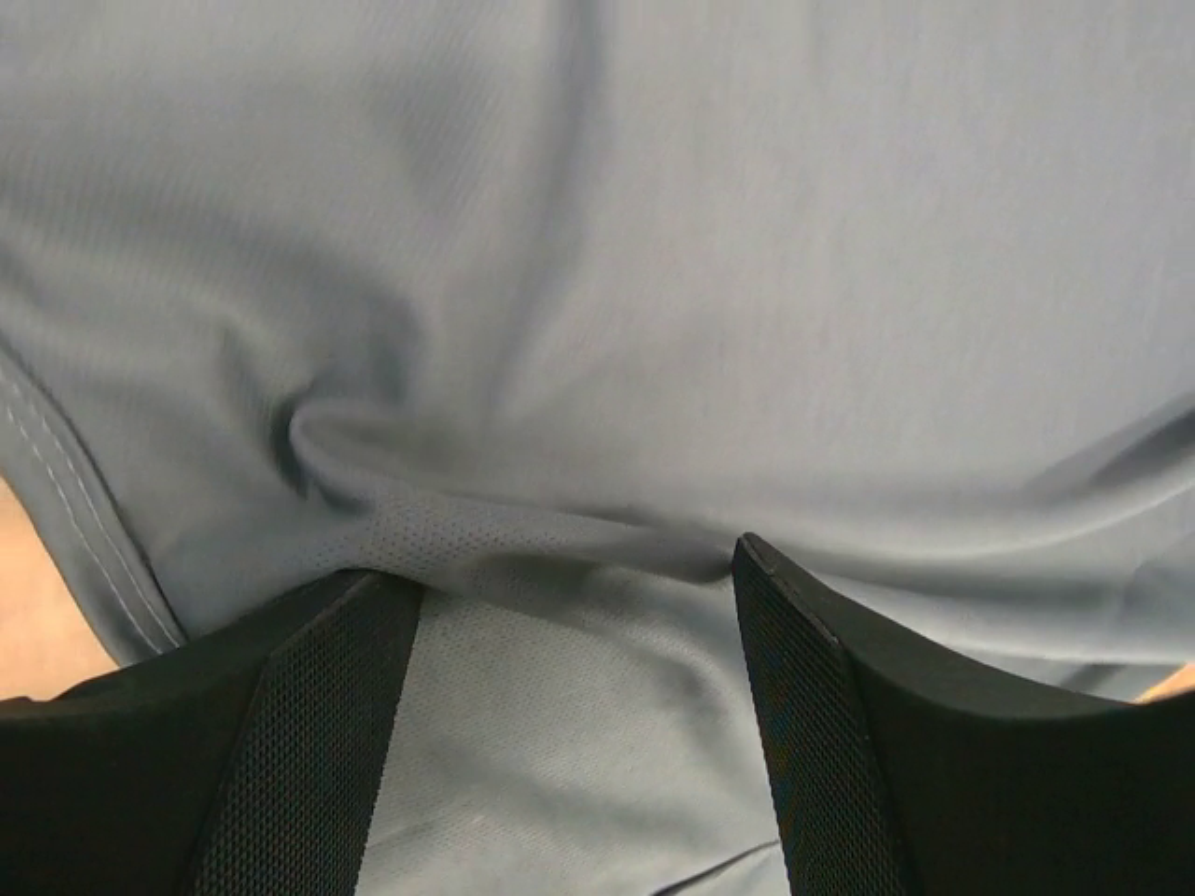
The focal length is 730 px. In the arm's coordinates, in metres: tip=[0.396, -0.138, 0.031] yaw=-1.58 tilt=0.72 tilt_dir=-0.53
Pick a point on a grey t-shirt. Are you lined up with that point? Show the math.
Grey t-shirt: pixel (508, 303)
Where the gripper would land, going straight down: (543, 522)
Gap right in the picture ≈ -0.003 m
Gap up in the picture ≈ 0.048 m
Picture right, in the arm's axes = (cos(yaw), sin(yaw)) = (cos(-1.58), sin(-1.58)) = (-0.009, -1.000)
Picture up, in the arm's axes = (-sin(yaw), cos(yaw)) = (1.000, -0.009)
Move = gap right · picture right + gap up · picture up = -0.003 · (-0.009, -1.000) + 0.048 · (1.000, -0.009) = (0.048, 0.003) m
New position = tip + move = (0.396, -0.138) + (0.048, 0.003) = (0.444, -0.135) m
Length of the move = √(0.048² + 0.003²) = 0.048 m
Lined up (within 0.02 m)? 0.048 ≥ 0.02, so no
